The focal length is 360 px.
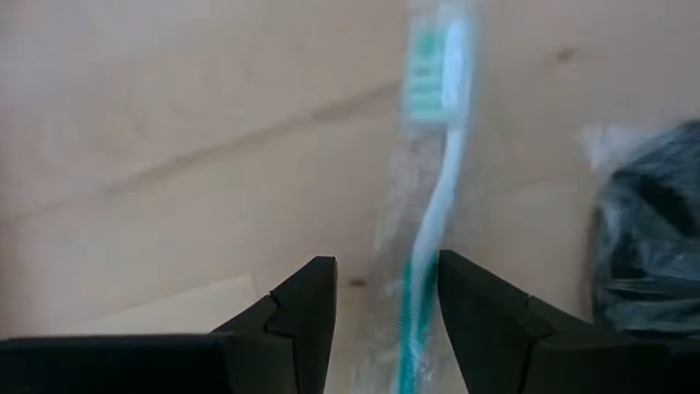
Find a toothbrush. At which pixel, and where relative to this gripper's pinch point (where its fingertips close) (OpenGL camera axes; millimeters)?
[447,177], offset (22, 27, -10)

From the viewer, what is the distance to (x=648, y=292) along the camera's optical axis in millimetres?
109

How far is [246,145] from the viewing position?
0.431ft

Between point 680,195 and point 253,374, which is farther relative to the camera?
point 680,195

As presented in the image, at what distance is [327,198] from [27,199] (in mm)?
125

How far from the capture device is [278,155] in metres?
0.13

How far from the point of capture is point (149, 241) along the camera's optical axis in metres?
0.13

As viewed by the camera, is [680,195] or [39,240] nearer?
[680,195]

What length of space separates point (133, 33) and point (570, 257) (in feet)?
0.60

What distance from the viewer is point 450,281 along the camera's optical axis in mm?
93

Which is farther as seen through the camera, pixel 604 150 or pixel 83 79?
pixel 83 79

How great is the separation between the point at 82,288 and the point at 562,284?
0.17 m

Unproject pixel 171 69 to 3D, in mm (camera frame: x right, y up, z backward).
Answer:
(-71, 52, -138)

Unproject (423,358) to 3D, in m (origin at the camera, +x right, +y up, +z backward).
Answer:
(0.024, -0.053, -0.118)

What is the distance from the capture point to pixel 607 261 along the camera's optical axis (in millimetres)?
110

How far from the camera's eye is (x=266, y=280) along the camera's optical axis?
127mm

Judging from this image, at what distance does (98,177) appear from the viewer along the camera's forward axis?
5.49 inches
